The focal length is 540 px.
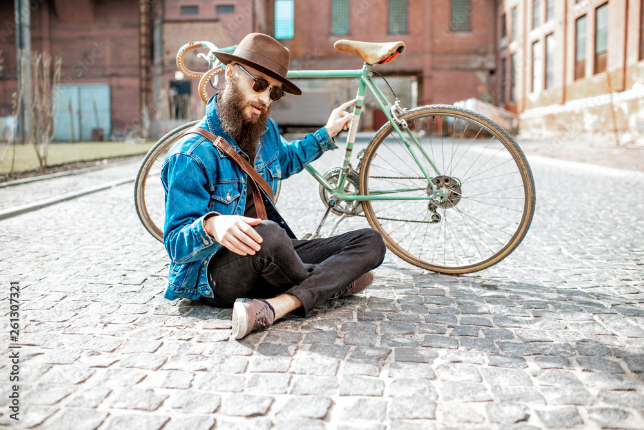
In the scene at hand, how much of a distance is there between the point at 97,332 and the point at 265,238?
873 mm

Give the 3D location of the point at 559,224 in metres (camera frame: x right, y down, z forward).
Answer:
(2.25, 0.09, 5.09)

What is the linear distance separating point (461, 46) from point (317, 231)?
31269 millimetres

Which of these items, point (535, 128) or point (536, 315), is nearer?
point (536, 315)

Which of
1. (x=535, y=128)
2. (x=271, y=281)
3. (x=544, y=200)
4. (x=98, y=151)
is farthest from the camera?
(x=535, y=128)

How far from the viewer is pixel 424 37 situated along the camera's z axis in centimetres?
3173

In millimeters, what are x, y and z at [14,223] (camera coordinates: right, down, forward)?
(-2919, 79, 5086)

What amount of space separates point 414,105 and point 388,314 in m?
38.5

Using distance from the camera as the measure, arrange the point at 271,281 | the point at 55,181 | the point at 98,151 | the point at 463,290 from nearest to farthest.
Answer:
the point at 271,281, the point at 463,290, the point at 55,181, the point at 98,151

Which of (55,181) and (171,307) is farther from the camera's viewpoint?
(55,181)

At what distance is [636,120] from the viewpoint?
15758mm

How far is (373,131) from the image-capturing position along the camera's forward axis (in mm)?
39281

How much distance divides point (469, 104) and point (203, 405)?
984 inches

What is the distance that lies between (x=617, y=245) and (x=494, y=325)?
7.20ft

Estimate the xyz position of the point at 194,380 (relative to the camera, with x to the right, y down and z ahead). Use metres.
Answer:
(-0.47, 0.60, 1.95)

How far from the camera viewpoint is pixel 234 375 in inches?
78.4

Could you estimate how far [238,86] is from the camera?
2596mm

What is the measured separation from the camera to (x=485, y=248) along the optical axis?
4133mm

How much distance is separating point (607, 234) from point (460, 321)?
2.66m

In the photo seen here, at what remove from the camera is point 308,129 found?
26.2 m

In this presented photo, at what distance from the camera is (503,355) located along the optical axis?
217 cm

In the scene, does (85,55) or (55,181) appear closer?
(55,181)

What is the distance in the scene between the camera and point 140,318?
2.59 metres
